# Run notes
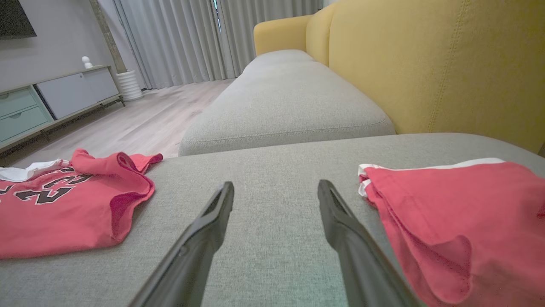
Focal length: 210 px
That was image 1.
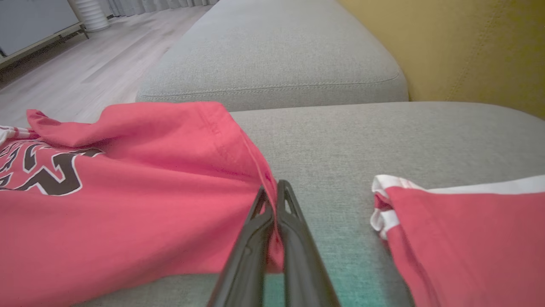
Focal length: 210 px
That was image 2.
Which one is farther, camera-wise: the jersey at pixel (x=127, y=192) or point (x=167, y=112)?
point (x=167, y=112)
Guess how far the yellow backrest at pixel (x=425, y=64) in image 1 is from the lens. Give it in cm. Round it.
41cm
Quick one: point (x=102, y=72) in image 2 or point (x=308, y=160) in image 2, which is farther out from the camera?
point (x=102, y=72) in image 2
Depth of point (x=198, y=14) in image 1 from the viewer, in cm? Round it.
295cm
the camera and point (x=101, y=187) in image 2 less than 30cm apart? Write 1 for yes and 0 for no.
1
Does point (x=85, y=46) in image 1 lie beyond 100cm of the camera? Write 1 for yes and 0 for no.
1
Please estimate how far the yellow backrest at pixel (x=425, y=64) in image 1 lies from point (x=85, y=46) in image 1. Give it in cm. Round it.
352cm
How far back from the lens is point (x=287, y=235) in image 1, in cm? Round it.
18cm
